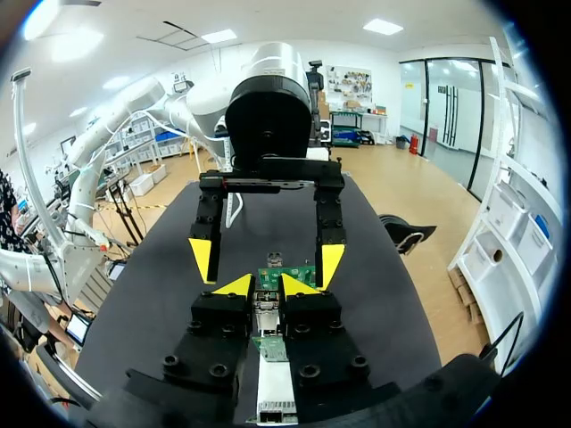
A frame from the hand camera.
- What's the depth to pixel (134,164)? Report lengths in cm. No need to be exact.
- Approx. 405 centimetres.
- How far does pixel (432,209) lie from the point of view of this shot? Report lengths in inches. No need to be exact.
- Approx. 61 inches.
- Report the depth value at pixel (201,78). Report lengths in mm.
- Approx. 2850 millimetres.
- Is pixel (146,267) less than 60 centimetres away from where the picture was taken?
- Yes.
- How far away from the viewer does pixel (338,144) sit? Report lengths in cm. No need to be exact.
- Approx. 328 centimetres.
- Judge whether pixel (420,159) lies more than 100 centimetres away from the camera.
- Yes.
